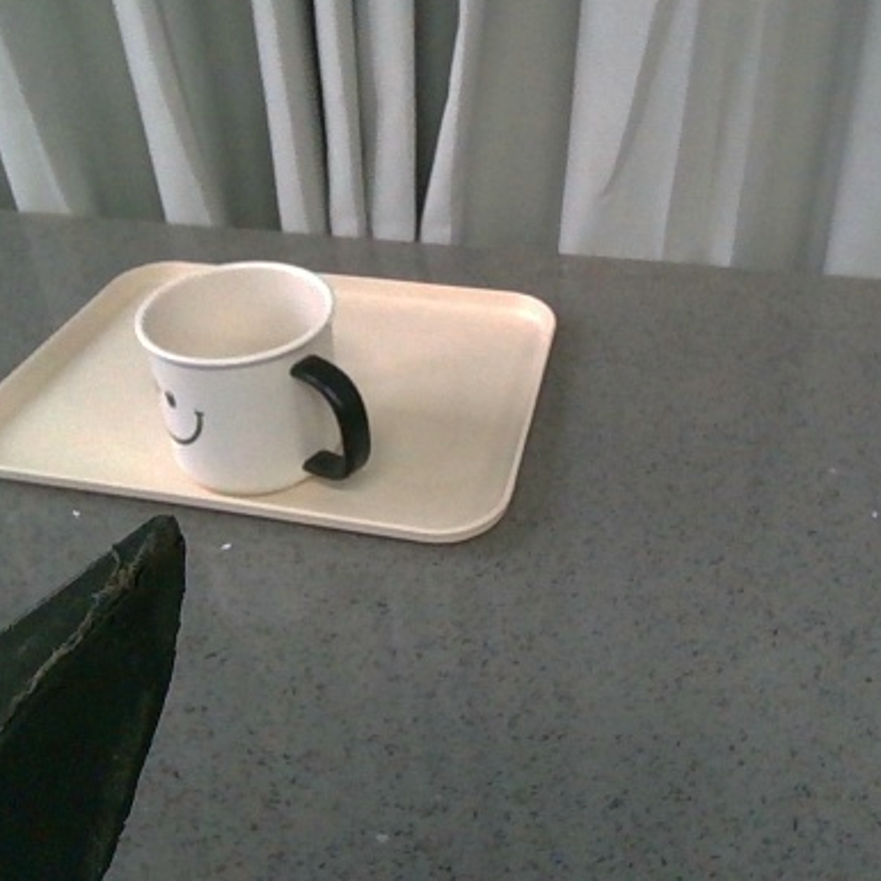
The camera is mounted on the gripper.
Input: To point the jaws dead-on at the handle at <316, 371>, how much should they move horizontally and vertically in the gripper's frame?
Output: 87 mm to the left, then 151 mm down.
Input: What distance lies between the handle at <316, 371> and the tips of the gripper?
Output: 329 mm.
